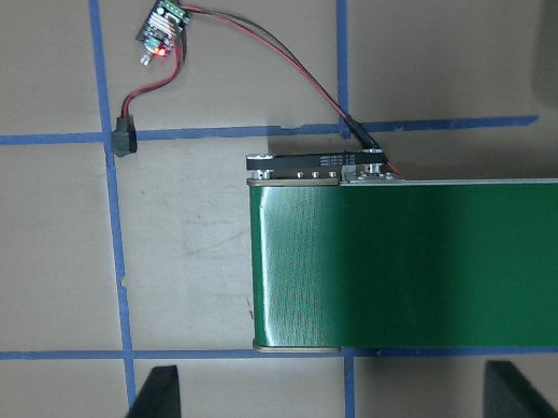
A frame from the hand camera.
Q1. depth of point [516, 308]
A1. 43.4 cm

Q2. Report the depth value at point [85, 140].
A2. 50.9 cm

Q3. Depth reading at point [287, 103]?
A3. 48.7 cm

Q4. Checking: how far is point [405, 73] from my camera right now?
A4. 47.2 cm

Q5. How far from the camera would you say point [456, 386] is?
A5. 53.2 cm

